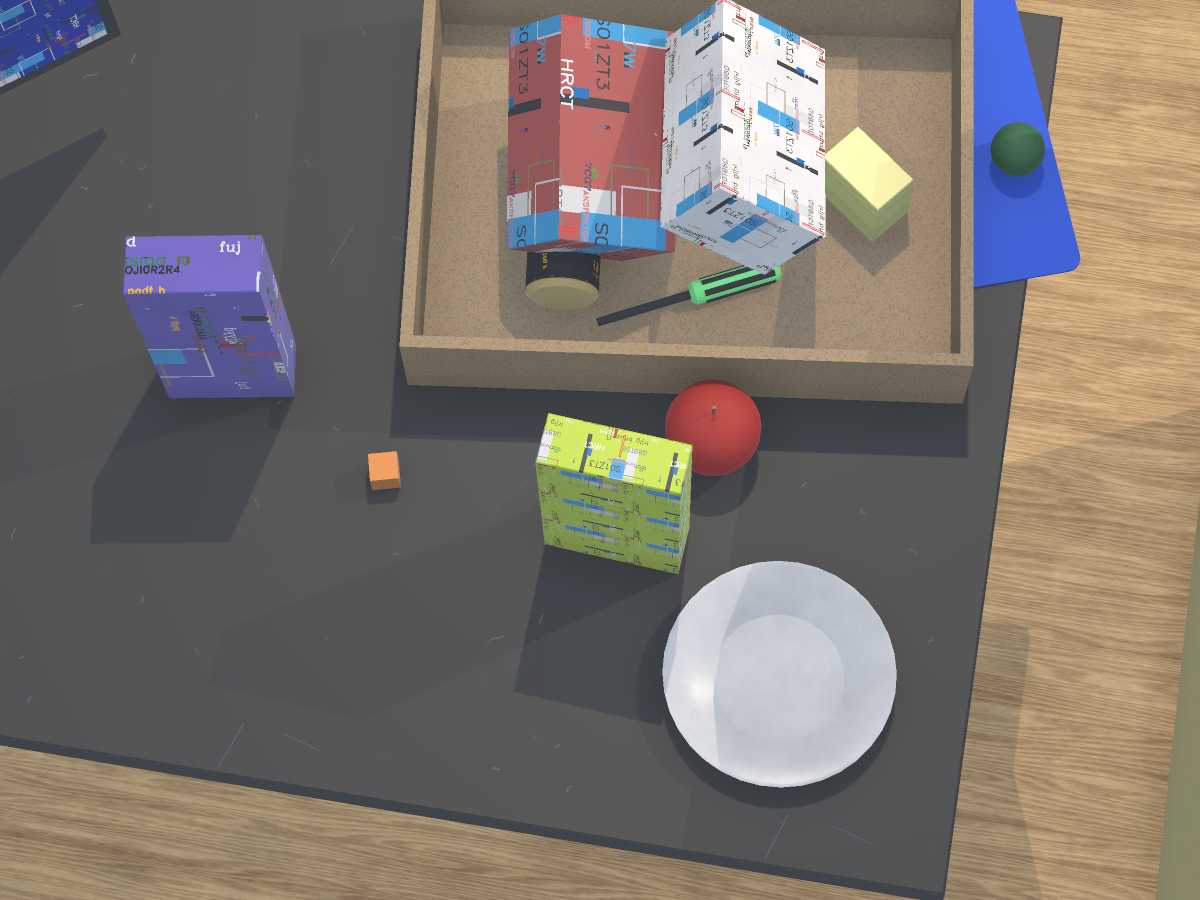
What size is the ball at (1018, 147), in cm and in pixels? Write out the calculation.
Actual size ≈ 3.9 cm
Opposite edges: (1018, 122), (1018, 175)
Size in the image = 175 − 122 = 53 px
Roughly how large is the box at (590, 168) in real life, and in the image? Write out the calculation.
Actual size ≈ 16.4 cm
Opposite edges: (590, 19), (590, 253)
Size in the image = 253 − 19 = 234 px
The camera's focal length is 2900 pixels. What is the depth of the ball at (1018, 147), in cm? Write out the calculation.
Depth = focal length × actual size ÷ size in the image = 2900 × 3.9 ÷ 53 = 213.4 cm
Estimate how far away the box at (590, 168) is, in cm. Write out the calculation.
Depth = focal length × actual size ÷ size in the image = 2900 × 16.4 ÷ 234 = 203.2 cm
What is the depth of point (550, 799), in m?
1.997
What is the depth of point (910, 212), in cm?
213.5
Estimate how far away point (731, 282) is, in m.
2.100
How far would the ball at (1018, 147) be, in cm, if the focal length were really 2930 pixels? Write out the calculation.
Depth = focal length × actual size ÷ size in the image = 2930 × 3.9 ÷ 53 = 215.6 cm
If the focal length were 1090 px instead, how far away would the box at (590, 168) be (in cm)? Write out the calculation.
Depth = focal length × actual size ÷ size in the image = 1090 × 16.4 ÷ 234 = 76.4 cm
